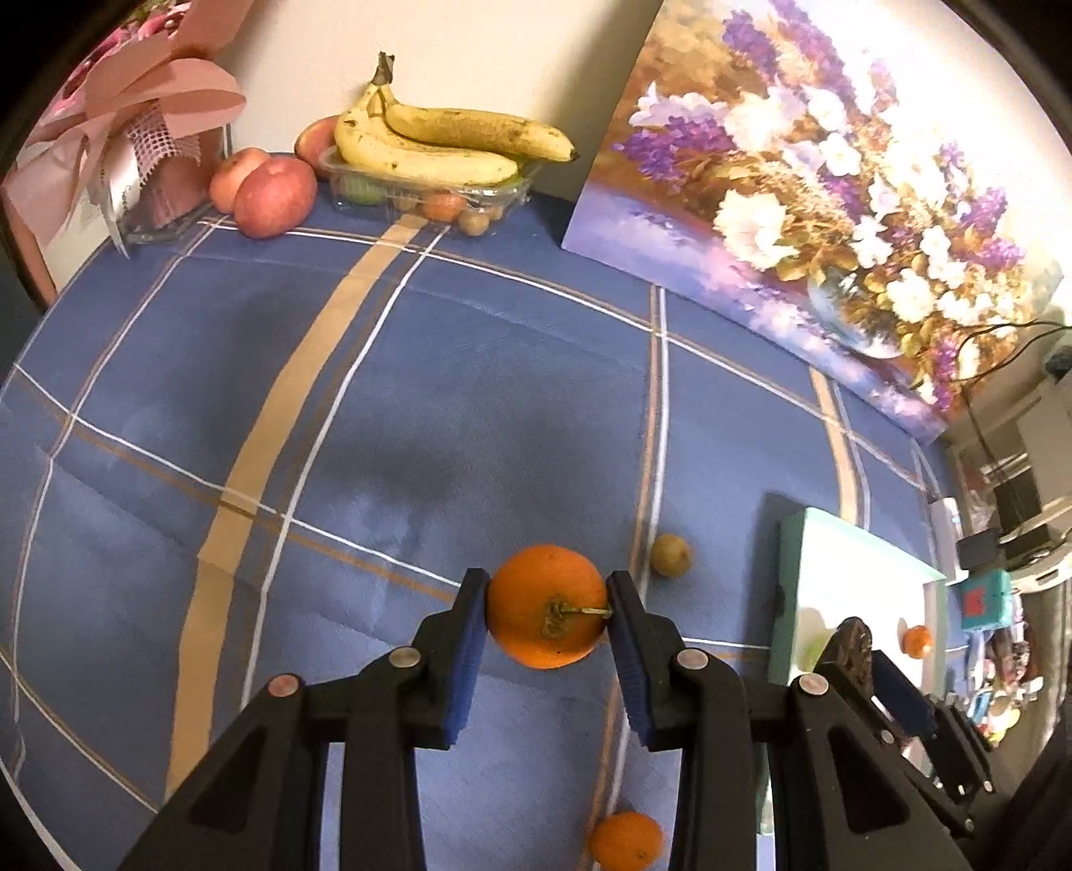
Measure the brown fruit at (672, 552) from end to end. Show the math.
Physical size ~ 2.4 cm
Edge pixels: (668, 577), (675, 535)
Apparent size = sqrt((675 - 668)**2 + (577 - 535)**2) = 43 px
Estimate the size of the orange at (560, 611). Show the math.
Physical size ~ 3.2 cm
Edge pixels: (489, 587), (604, 627)
Apparent size = sqrt((604 - 489)**2 + (627 - 587)**2) = 122 px
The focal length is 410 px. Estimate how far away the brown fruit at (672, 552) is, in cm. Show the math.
Distance = focal length * physical size / apparent size = 410 * 2.4 / 43 = 22.9 cm
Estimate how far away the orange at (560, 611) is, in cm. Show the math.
Distance = focal length * physical size / apparent size = 410 * 3.2 / 122 = 10.8 cm
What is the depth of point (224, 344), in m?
0.207
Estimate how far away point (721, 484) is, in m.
0.264
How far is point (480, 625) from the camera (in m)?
0.097
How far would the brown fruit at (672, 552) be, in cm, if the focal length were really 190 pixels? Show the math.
Distance = focal length * physical size / apparent size = 190 * 2.4 / 43 = 10.6 cm
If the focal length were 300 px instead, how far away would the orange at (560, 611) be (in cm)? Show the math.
Distance = focal length * physical size / apparent size = 300 * 3.2 / 122 = 7.9 cm
